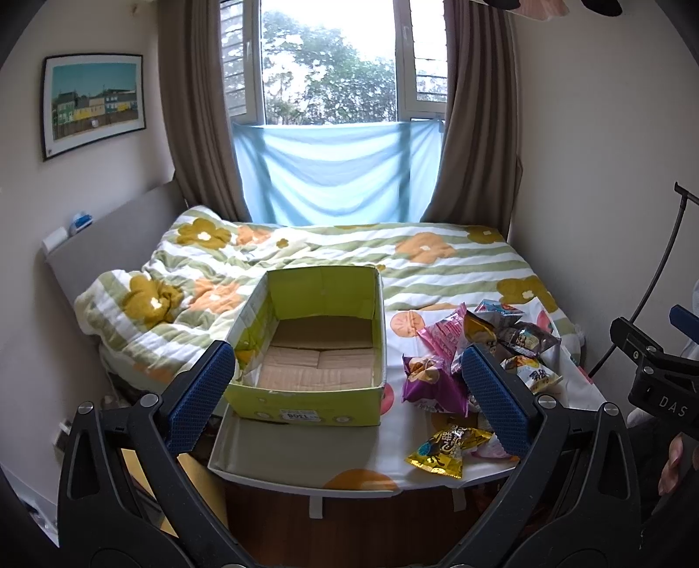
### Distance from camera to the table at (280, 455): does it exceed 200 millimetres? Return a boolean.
true

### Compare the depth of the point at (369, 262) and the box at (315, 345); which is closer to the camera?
the box at (315, 345)

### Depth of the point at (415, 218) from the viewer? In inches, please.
73.7 inches

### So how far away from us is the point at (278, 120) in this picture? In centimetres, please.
161.8 centimetres

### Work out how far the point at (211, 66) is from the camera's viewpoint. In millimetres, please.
1210 millimetres

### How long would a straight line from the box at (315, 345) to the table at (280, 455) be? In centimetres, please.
29.0 centimetres

